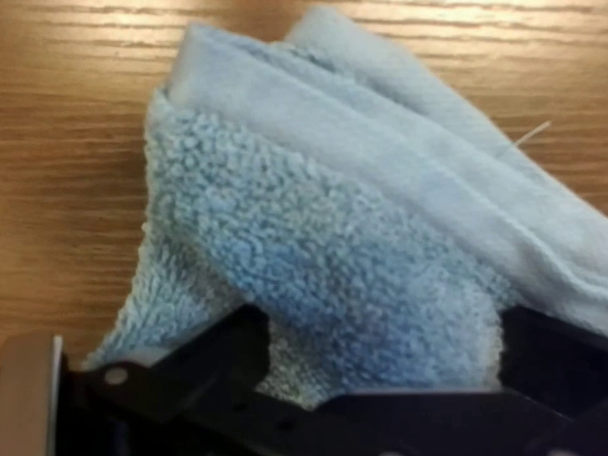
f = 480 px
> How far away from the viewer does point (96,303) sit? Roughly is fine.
15 cm
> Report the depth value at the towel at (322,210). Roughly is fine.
13 cm
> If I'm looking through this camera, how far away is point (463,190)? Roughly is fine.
13 cm
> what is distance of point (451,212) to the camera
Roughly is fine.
13 cm
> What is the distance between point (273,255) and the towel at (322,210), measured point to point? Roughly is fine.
2 cm
